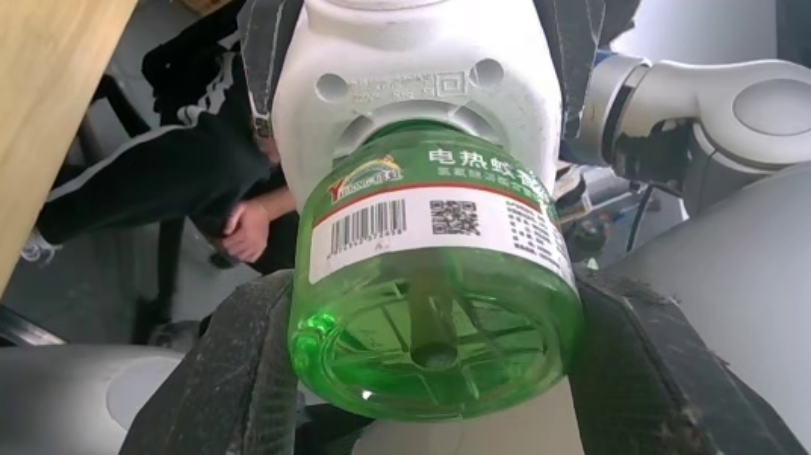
Give your best guess for how wide the green liquid bottle at 438,307 is. -> About 3.8 centimetres.
How far does the green liquid bottle at 438,307 lie from the point of view of this shot? -> About 7.6 centimetres.
